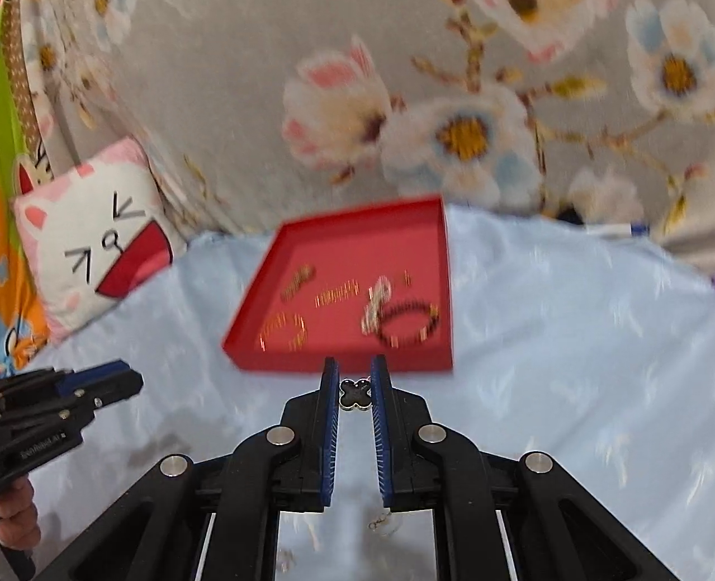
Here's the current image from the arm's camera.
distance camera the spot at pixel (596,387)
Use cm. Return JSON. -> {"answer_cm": 26.4}
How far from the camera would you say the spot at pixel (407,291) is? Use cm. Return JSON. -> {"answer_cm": 40.7}
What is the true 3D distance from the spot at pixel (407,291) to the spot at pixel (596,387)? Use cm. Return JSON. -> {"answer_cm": 23.9}
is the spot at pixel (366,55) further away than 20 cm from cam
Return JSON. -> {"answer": true}
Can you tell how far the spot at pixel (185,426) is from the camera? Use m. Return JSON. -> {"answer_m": 0.328}
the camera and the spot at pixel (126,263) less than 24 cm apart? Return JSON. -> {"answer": false}
